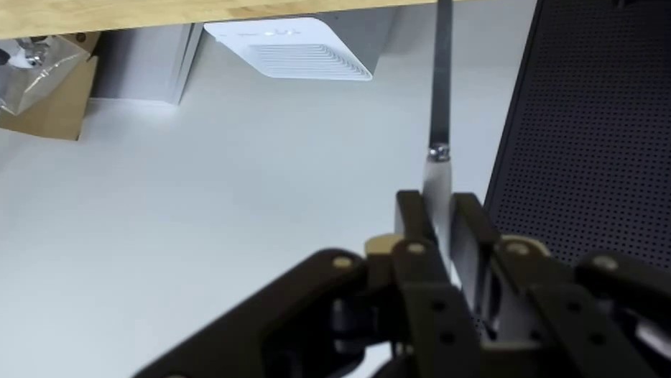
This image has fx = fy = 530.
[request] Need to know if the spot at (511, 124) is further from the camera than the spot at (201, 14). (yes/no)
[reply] Yes
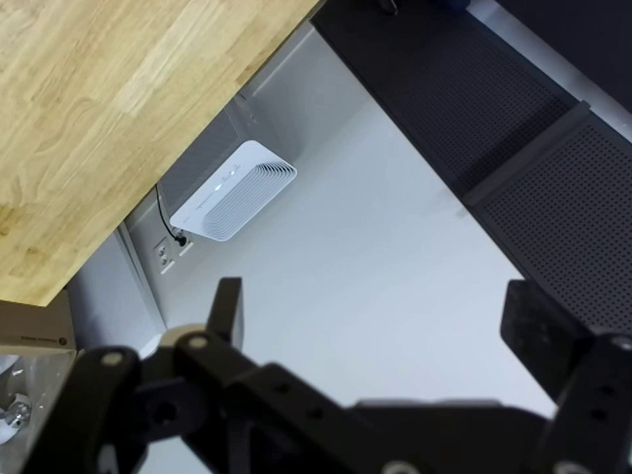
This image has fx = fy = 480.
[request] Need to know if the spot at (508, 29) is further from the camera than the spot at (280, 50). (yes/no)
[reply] No
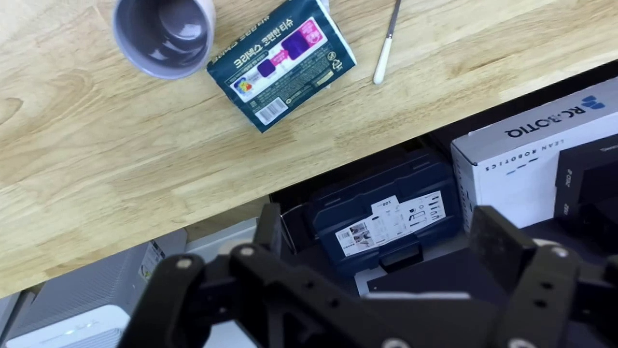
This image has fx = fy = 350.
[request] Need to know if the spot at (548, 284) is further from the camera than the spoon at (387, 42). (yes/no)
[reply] No
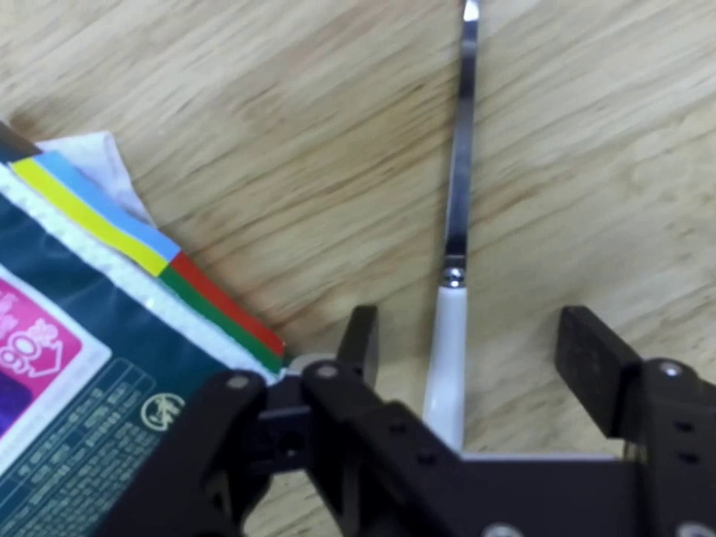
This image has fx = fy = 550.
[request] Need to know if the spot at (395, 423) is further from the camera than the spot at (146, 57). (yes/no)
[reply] No
